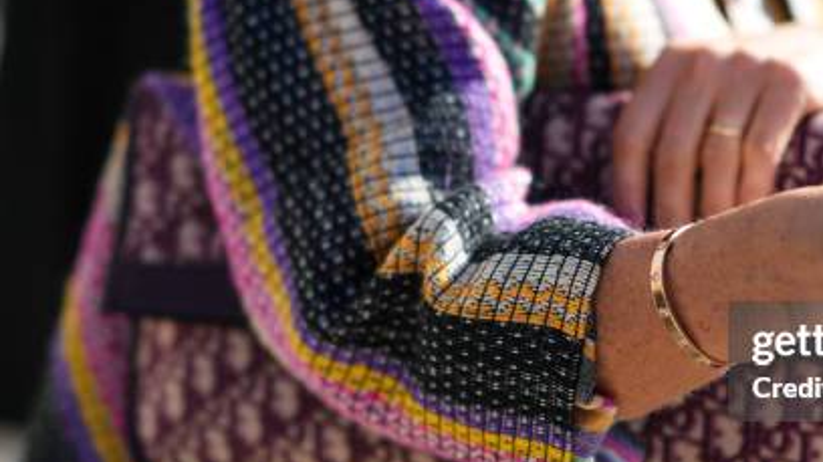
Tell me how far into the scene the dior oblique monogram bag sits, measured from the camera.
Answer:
94.4 centimetres
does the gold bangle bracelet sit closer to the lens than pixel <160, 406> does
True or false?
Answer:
true
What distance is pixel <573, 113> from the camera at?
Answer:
92.4 centimetres
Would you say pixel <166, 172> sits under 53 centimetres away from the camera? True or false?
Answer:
false
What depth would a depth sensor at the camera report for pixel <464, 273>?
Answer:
82.9 centimetres
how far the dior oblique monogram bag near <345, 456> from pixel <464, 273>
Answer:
14.6 centimetres
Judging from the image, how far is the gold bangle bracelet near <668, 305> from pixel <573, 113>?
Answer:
15.6 centimetres
